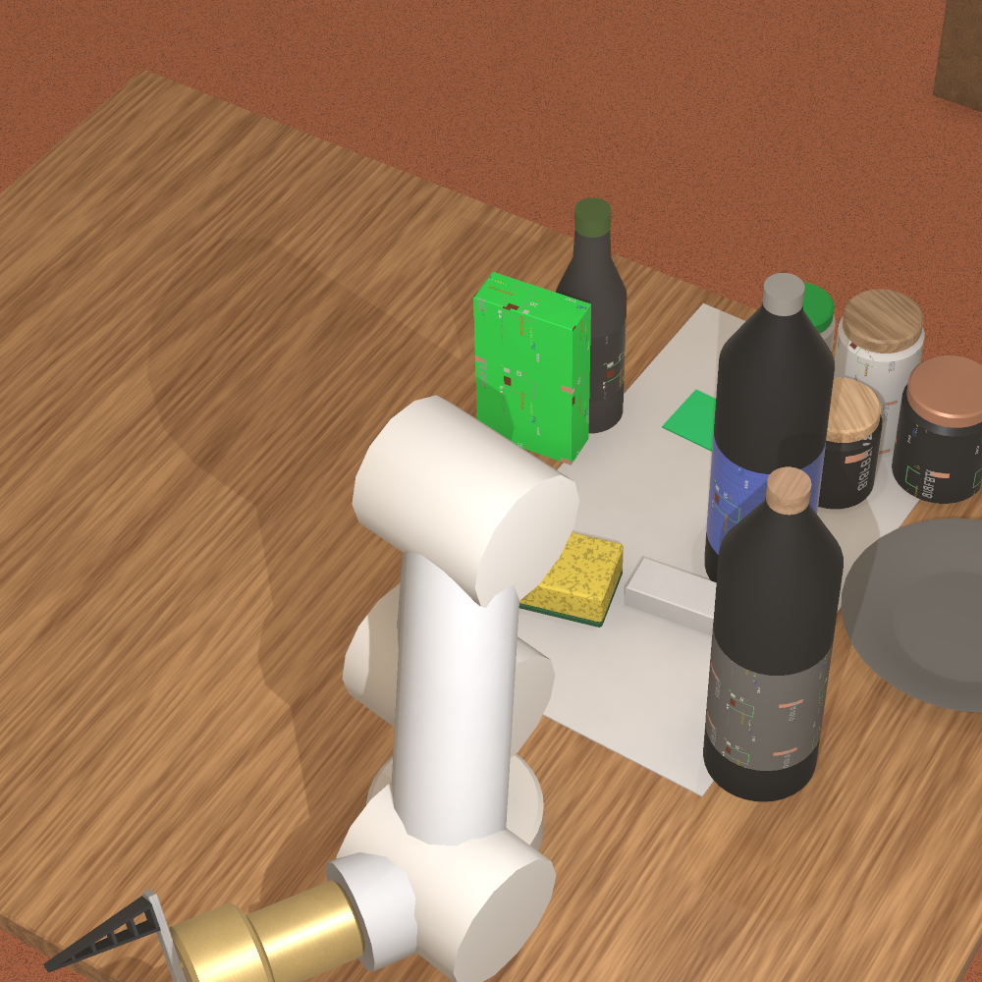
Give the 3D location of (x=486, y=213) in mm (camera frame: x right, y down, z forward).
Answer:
(-4, -266, 2327)

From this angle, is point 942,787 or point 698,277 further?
point 698,277

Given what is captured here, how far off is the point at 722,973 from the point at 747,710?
191mm

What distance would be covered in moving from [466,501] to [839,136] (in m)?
2.395

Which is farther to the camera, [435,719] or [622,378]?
[622,378]

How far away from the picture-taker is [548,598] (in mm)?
1968

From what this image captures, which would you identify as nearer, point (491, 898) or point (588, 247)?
point (491, 898)

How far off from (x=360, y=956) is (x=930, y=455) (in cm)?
68.8

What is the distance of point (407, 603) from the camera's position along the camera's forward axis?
159.2 centimetres

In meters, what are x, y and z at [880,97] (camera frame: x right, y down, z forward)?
(0.620, -0.626, 3.867)

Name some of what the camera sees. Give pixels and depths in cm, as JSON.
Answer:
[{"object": "bottle", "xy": [607, 309], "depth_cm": 202.2}]

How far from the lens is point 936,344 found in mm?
3484

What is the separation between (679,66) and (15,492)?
2090mm

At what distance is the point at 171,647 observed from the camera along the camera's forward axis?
1.971 metres

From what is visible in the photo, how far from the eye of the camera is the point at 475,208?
91.83 inches

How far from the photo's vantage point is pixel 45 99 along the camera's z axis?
3.899 metres

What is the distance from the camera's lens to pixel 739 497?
190.6 cm

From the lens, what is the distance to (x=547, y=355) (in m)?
2.016
